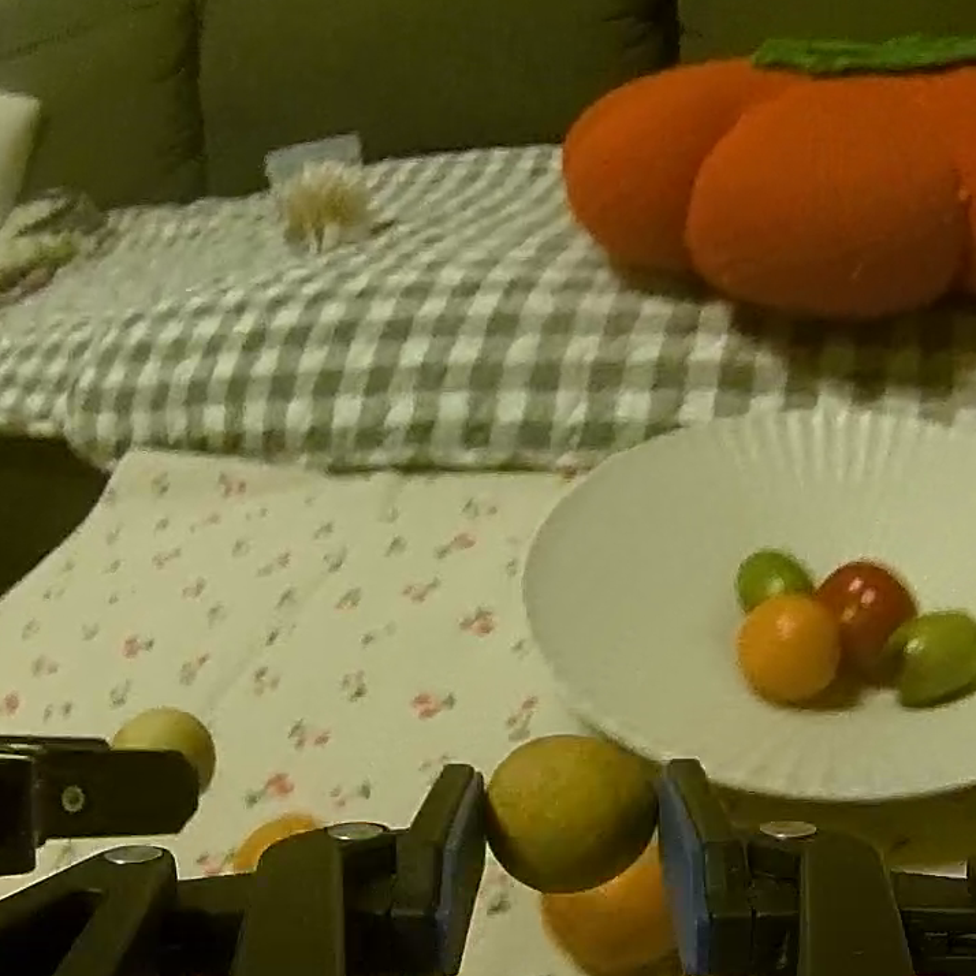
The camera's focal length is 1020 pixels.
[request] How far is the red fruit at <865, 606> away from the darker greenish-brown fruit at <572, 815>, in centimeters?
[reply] 21.1 centimeters
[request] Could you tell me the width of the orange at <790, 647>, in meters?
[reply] My estimate is 0.034 meters.
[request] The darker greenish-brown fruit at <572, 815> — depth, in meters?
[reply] It's 0.125 meters away.
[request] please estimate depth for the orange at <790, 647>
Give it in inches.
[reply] Maybe 12.1 inches.
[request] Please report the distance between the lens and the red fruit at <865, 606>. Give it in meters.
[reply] 0.314 meters or so.
